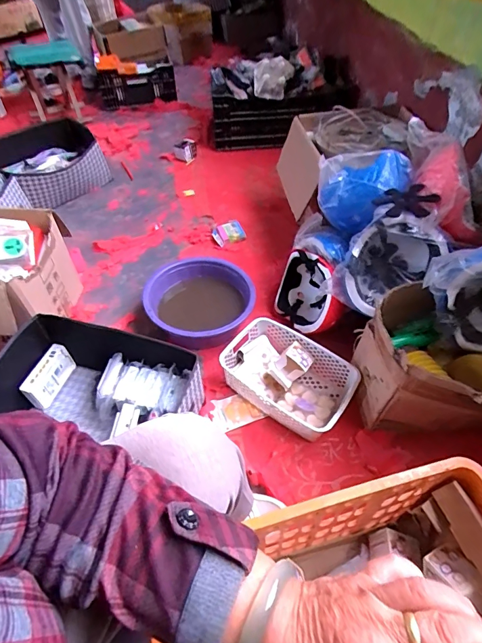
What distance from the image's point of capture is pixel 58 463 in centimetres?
28.6

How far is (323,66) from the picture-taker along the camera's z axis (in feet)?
5.054

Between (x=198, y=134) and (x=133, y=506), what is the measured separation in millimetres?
1950

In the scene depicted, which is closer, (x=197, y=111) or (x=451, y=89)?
(x=451, y=89)

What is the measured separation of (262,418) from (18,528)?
696 millimetres

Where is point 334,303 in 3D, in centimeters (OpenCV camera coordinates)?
(22.2, -4.3, 91.1)

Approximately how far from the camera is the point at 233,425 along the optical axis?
89.0 centimetres

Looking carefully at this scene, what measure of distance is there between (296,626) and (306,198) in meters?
1.082

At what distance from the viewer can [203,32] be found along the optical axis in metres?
2.353

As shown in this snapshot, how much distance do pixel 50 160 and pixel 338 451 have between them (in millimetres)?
1743

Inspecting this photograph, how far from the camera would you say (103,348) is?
956 mm

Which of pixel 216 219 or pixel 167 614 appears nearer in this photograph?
pixel 167 614

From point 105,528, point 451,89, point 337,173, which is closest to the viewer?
point 105,528

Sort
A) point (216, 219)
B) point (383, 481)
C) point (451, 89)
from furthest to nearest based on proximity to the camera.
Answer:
1. point (216, 219)
2. point (451, 89)
3. point (383, 481)

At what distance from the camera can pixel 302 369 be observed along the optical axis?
0.911 meters

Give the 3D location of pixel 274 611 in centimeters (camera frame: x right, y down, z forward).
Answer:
(2.1, 18.3, 24.1)

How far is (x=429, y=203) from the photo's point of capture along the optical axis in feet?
2.649

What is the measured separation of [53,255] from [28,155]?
1.027m

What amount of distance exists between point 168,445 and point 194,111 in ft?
7.067

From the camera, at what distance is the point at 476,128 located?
0.974m

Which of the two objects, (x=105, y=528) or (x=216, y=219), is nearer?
(x=105, y=528)

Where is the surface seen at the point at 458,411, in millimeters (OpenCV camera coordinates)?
(400, 166, 703)

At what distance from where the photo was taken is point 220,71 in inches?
65.94
